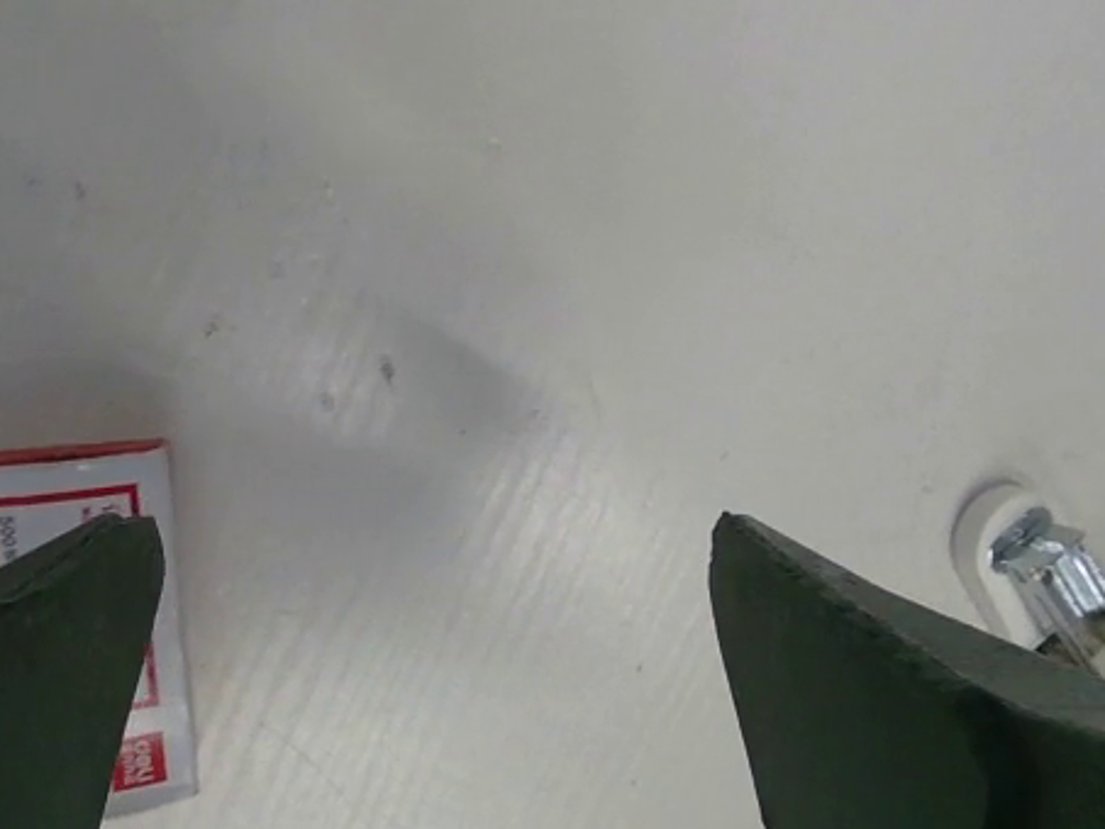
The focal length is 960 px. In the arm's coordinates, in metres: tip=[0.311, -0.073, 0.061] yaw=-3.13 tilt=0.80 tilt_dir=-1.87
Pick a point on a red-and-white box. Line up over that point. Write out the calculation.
Red-and-white box: at (13, 501)
Where the gripper would land: (365, 482)
Gap right in the picture ~ -0.064 m
Gap up in the picture ~ 0.002 m
Picture right, in the arm's axes = (cos(yaw), sin(yaw)) = (cos(-3.13), sin(-3.13)) = (-1.000, -0.012)
Picture up, in the arm's axes = (-sin(yaw), cos(yaw)) = (0.012, -1.000)
Move = gap right * picture right + gap up * picture up = -0.064 * (-1.000, -0.012) + 0.002 * (0.012, -1.000) = (0.064, -0.001) m
Goal = tip + move = (0.311, -0.073) + (0.064, -0.001) = (0.375, -0.074) m
Length of the move = sqrt(0.064**2 + (-0.001)**2) = 0.064 m
Lined up already (within 0.02 m)? 0.064 >= 0.02, so no
